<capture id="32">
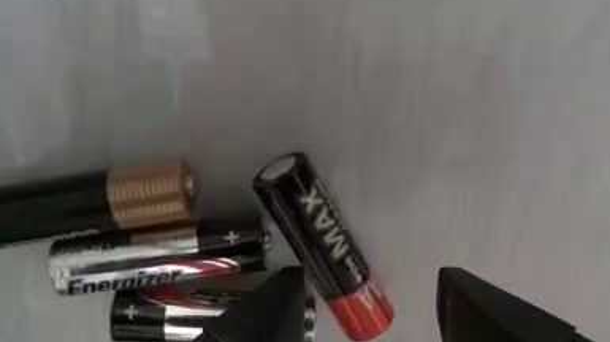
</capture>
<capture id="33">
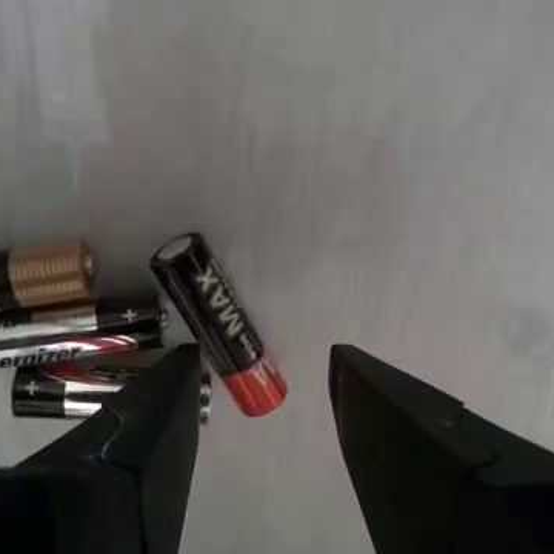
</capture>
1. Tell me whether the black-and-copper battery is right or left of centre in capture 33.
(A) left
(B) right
A
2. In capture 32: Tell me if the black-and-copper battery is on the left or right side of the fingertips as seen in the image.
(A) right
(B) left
B
